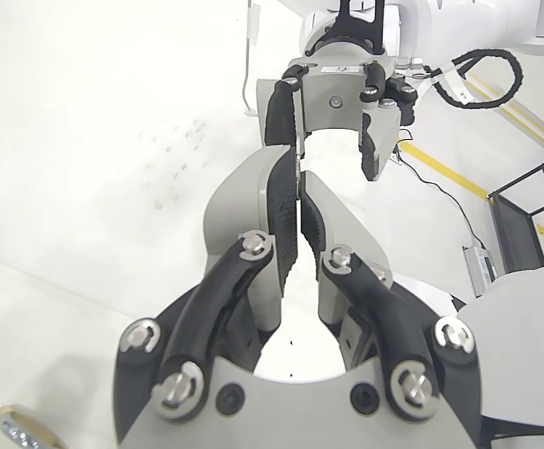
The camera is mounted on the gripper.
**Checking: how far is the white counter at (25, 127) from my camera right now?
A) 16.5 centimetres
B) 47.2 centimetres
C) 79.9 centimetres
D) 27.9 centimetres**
D

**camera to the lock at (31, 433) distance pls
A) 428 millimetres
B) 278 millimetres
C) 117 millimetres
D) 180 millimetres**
D

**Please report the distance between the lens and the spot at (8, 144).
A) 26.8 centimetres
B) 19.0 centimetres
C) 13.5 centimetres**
A

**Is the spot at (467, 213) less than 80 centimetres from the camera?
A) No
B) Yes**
A

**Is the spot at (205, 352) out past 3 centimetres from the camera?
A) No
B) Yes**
B

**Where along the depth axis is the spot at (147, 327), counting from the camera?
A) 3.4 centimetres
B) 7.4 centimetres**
B

